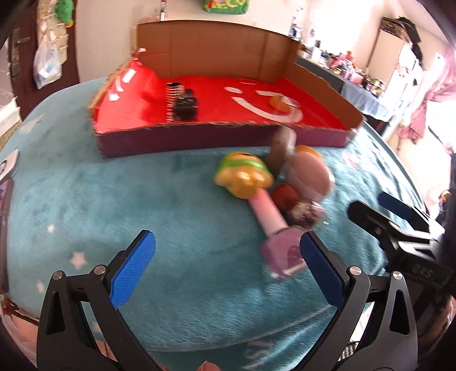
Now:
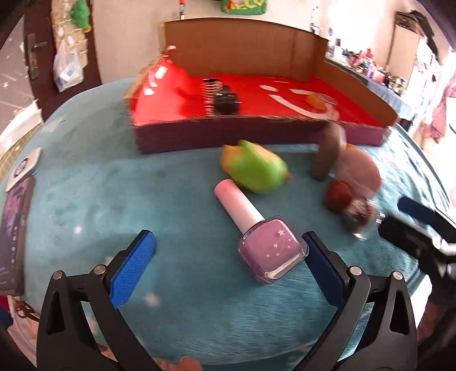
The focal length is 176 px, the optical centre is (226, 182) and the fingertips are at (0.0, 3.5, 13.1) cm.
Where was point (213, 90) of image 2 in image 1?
[175, 94]
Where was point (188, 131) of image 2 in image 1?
[144, 138]
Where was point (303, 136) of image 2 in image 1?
[257, 139]
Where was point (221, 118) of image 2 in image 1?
[171, 125]
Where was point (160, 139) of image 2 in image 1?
[120, 146]
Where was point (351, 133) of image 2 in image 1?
[308, 135]
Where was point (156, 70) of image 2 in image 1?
[124, 75]
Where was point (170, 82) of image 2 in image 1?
[137, 86]
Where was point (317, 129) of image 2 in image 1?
[269, 133]
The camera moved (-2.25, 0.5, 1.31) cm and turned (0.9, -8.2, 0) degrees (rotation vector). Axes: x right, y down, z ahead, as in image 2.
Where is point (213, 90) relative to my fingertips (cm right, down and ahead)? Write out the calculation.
In image 1: (175, 94)
Lens distortion: too large to triangulate
Estimated depth ≈ 22.7 cm
Right of the camera ≈ -1.8 cm
Down from the camera ≈ -13.1 cm
Offset = (right, down, depth) - fingertips = (-1.8, -13.1, 22.7) - (0.0, 3.5, 13.1) = (-1.8, -16.6, 9.6) cm
Between the fingers? no
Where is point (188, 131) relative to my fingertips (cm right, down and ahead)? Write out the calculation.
In image 1: (144, 138)
Lens distortion: too large to triangulate
Estimated depth ≈ 14.6 cm
Right of the camera ≈ -3.3 cm
Down from the camera ≈ -4.4 cm
Offset = (right, down, depth) - fingertips = (-3.3, -4.4, 14.6) - (0.0, 3.5, 13.1) = (-3.3, -7.9, 1.5) cm
Between the fingers? no
